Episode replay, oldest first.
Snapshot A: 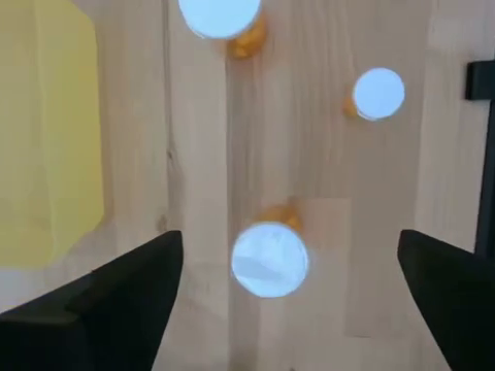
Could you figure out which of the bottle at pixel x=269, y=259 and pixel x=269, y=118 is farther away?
pixel x=269, y=118
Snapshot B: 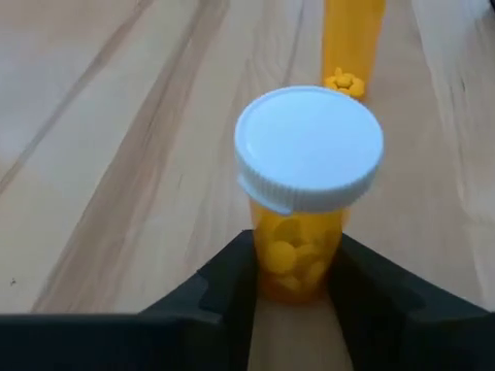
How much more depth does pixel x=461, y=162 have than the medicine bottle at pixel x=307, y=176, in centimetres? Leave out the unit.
6.7
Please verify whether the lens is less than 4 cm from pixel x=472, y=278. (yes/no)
no
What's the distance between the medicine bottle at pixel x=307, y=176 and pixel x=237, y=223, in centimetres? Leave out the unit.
6.7
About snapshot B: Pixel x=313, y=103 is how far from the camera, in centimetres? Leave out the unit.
6.1
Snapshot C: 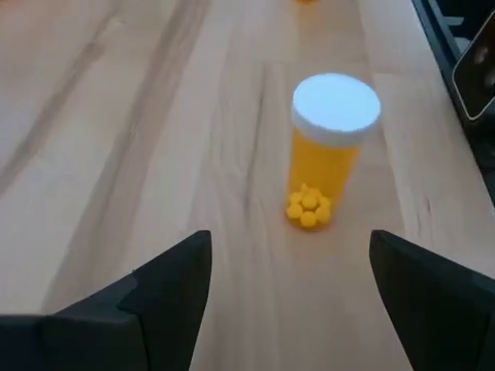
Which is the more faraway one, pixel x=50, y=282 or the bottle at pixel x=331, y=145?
pixel x=50, y=282
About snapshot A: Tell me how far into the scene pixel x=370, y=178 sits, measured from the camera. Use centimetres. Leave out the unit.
24.1
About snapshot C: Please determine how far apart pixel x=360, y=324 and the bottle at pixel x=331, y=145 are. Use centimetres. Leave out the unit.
6.8
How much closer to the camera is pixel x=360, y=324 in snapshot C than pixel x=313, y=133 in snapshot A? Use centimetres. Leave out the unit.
12.3
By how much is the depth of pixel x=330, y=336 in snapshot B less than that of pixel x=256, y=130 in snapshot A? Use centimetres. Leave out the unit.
15.5
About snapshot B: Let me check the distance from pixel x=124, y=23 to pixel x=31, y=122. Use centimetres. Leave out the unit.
9.3
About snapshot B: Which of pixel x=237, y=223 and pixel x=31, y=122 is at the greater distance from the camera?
pixel x=31, y=122
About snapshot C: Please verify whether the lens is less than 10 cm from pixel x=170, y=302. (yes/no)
yes
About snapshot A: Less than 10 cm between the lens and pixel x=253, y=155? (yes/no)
no
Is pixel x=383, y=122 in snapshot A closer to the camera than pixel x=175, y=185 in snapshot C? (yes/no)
no
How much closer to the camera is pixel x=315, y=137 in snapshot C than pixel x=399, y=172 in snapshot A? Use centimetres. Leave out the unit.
13.8
